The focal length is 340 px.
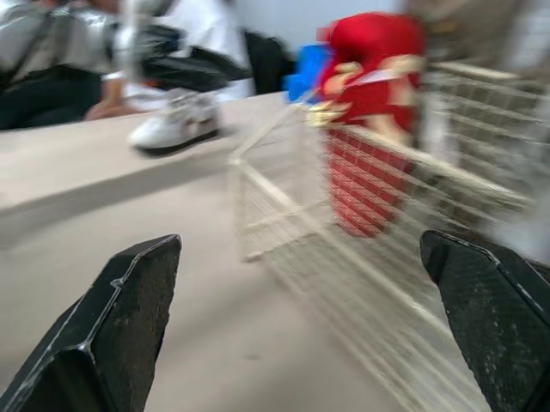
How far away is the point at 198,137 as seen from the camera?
1.832 ft

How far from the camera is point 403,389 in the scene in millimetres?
222

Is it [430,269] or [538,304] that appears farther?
[430,269]

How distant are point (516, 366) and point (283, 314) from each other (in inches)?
8.59

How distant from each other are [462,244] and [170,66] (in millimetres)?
333

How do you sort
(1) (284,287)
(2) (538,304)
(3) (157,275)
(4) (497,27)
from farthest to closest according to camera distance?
(1) (284,287) > (4) (497,27) > (3) (157,275) > (2) (538,304)

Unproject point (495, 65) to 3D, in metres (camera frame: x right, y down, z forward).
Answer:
(0.144, -0.094, 0.216)

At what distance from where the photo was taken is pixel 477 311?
7.5 cm

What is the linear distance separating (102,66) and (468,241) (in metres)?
0.385

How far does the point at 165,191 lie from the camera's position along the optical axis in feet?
1.363

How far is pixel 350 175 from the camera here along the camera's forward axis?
25.3cm

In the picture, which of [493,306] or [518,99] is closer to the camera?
[493,306]

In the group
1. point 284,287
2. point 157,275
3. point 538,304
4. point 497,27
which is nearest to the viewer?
point 538,304

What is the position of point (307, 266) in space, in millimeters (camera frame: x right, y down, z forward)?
(30, 53, 316)

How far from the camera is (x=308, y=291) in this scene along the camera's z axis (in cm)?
29.1

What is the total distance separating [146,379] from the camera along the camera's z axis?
0.073m

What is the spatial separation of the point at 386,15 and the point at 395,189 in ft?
0.372

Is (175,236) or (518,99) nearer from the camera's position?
(175,236)

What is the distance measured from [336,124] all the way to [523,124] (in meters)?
0.116

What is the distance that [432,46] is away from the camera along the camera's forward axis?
22.8 centimetres

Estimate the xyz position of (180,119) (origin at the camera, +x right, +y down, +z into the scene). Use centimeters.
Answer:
(-14.1, -13.5, 50.2)

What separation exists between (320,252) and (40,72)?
12.78 inches

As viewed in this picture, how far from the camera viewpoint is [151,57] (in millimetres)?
339
